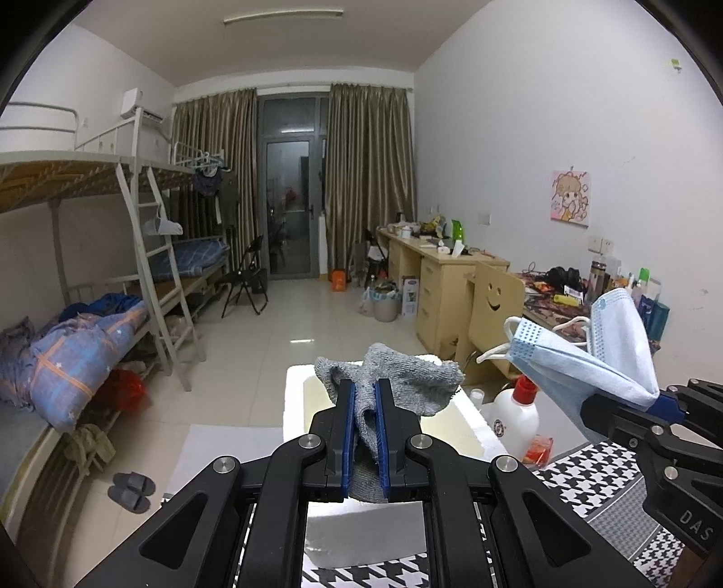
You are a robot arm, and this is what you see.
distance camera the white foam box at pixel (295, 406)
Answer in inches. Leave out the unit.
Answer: 9.3
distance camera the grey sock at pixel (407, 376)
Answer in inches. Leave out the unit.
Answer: 5.5
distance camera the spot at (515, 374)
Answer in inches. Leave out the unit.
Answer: 41.3
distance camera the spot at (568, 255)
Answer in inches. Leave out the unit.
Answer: 47.8
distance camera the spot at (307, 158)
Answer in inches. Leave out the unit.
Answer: 126.8
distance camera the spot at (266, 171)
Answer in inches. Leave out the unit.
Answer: 125.3
